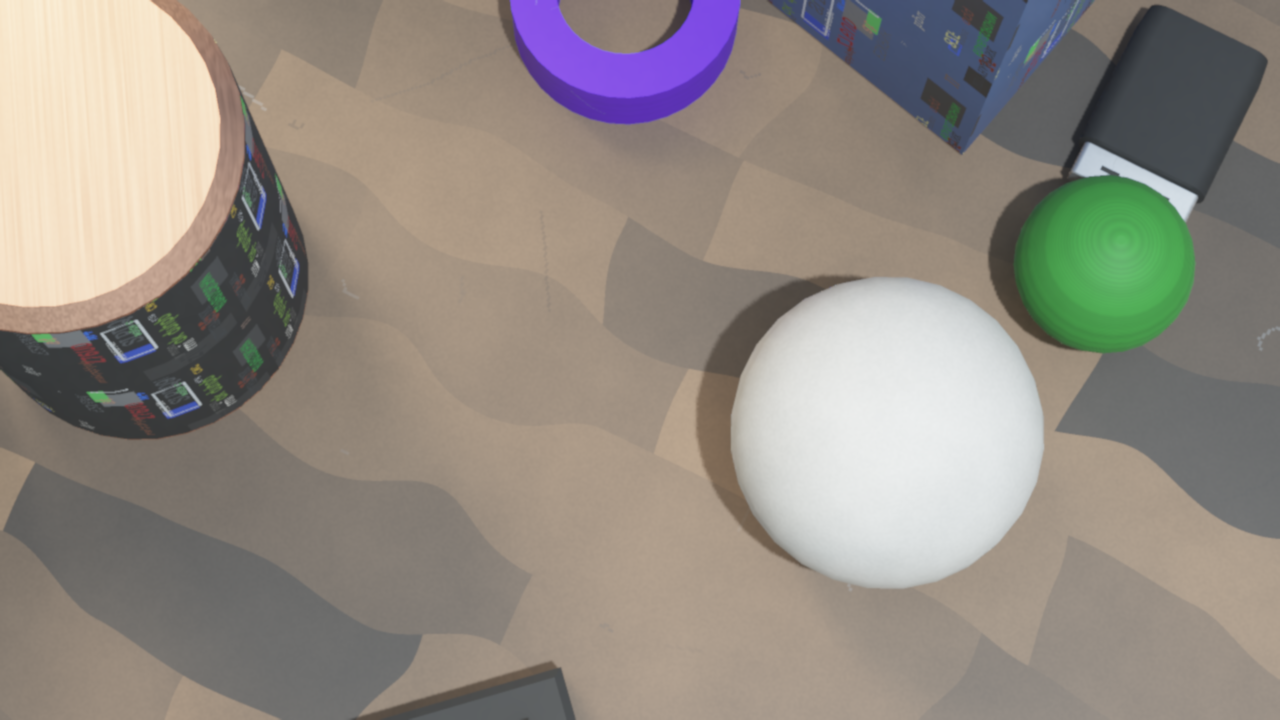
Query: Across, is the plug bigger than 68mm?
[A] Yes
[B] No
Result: B
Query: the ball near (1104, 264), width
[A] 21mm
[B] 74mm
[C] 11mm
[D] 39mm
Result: D
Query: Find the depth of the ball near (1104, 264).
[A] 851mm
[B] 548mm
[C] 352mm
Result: B
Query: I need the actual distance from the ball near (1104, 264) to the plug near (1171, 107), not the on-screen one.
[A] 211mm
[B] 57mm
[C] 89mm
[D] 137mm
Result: B
